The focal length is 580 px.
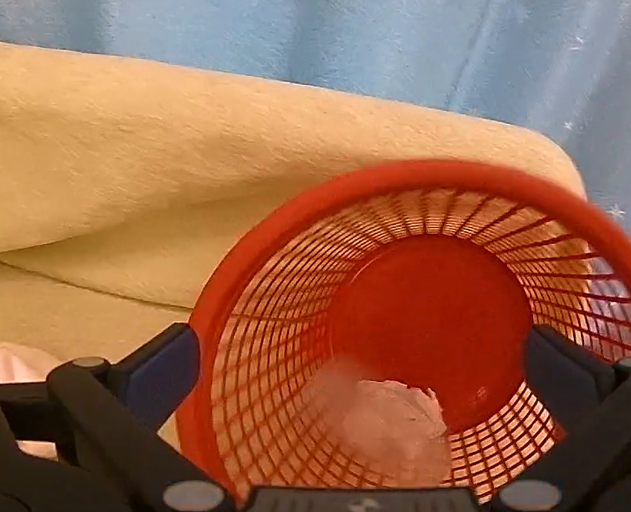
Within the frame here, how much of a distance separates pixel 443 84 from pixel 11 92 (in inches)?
12.90

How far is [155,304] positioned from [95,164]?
127 mm

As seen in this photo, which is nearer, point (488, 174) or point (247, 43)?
point (488, 174)

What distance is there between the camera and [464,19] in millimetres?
409

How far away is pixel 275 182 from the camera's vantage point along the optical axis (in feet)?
1.11

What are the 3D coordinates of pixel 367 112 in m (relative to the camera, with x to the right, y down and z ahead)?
(0.030, -0.085, 0.336)

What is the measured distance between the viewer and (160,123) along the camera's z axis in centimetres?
31.7

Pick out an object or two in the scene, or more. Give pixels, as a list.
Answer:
- crumpled pink-white tissue (394, 420)
- basket (432, 289)

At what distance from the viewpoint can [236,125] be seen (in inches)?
12.67

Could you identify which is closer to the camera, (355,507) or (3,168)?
(355,507)

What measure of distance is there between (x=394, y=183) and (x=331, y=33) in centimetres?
25.1

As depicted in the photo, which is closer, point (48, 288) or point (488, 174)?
point (488, 174)

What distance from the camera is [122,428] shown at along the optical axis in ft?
0.26

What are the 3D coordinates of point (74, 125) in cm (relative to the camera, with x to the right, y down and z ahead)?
(-14.3, -7.4, 31.5)

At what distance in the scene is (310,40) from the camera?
0.42 m

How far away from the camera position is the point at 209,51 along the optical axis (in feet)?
1.39

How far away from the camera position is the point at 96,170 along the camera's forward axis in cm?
33.1

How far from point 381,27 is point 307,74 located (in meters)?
0.07
